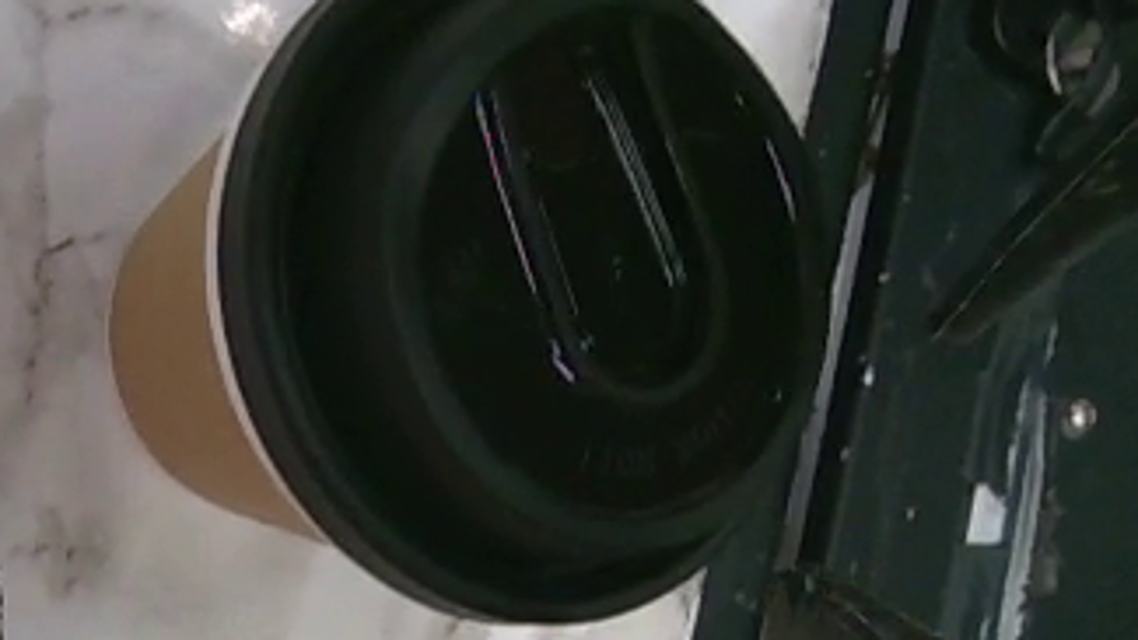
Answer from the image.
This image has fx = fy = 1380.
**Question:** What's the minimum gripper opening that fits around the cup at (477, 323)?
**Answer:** 7.8 centimeters

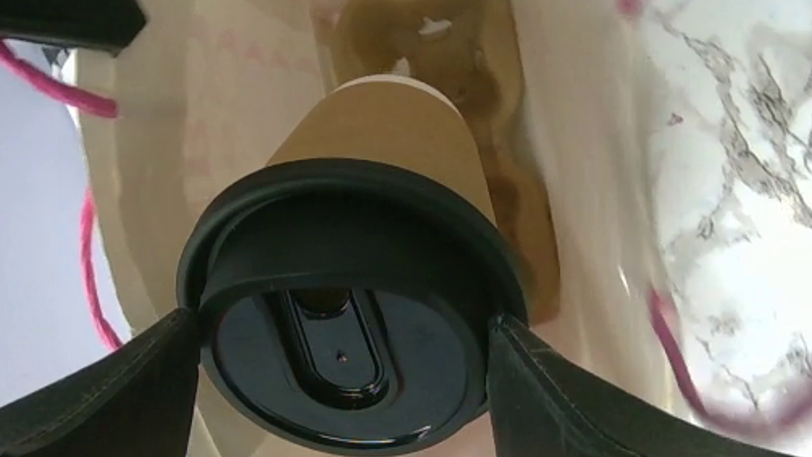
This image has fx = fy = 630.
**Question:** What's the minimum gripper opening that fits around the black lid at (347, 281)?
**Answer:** 7.3 centimeters

